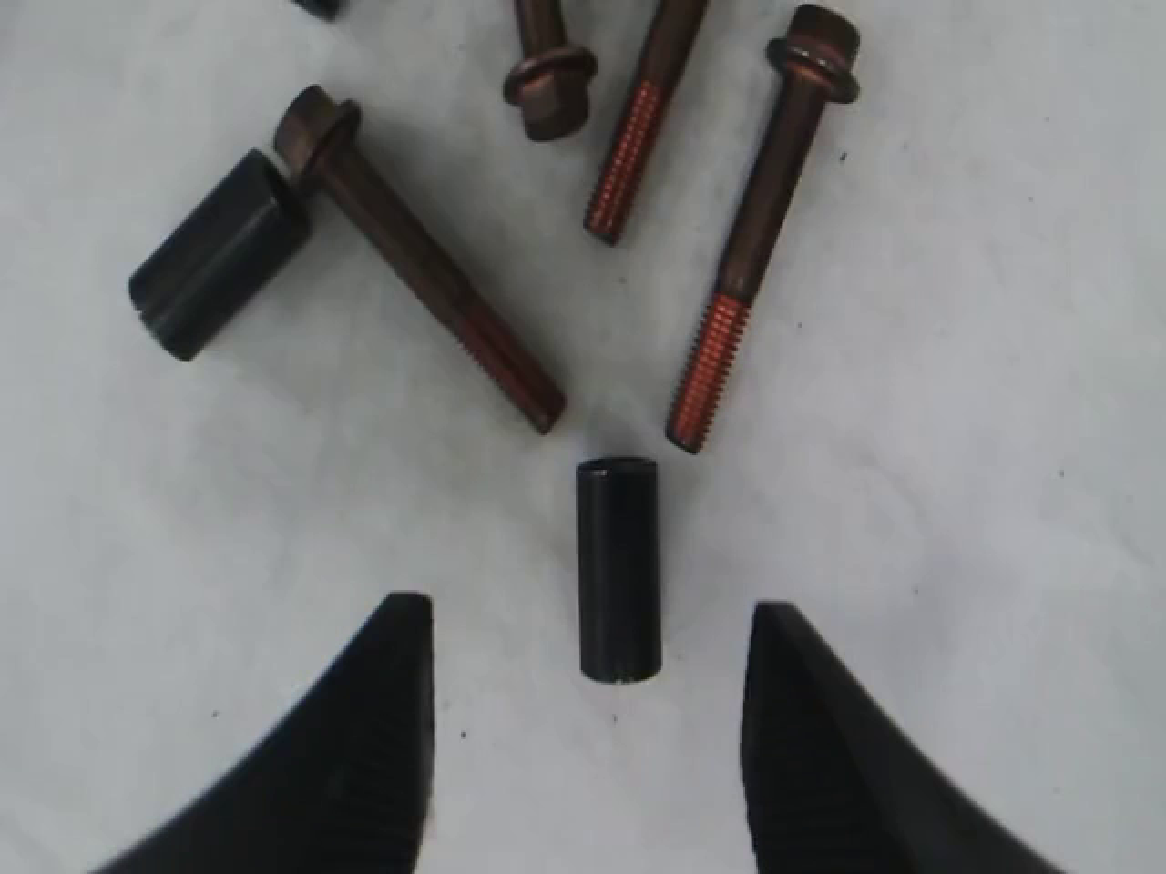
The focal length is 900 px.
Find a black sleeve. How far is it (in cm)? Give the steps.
Pixel: (618, 570)
Edges: (616, 457), (620, 683)
Span in pixels = √((620 − 616)² + (683 − 457)²) = 226 px
Physical span ≈ 4.2 cm
Depth = focal length × physical span ÷ span in pixels = 900 × 4.2 ÷ 226 = 16.7 cm
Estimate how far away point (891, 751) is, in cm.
8.0
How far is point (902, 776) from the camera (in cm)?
7.7
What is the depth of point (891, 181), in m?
0.169
